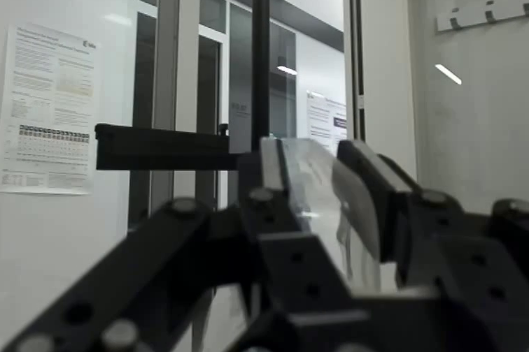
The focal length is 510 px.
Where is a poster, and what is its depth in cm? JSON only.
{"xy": [47, 122], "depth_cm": 263.4}
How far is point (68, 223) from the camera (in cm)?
262.9
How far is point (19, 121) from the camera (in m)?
2.52
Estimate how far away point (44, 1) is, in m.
2.64
